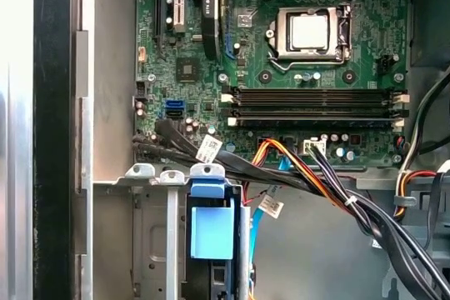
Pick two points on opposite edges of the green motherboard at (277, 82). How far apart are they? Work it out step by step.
True size ~ 24.1 cm
Endpoints: (137, 82), (405, 82)
Apparent size = 405 - 137 = 268 px
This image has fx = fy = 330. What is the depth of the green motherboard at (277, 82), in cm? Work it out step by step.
Distance = focal length * true size / apparent size = 330 * 24.1 / 268 = 29.7 cm
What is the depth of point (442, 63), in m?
0.290
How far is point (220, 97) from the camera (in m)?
0.302
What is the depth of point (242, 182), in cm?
25.4
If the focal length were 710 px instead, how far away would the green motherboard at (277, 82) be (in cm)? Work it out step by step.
Distance = focal length * true size / apparent size = 710 * 24.1 / 268 = 63.8 cm
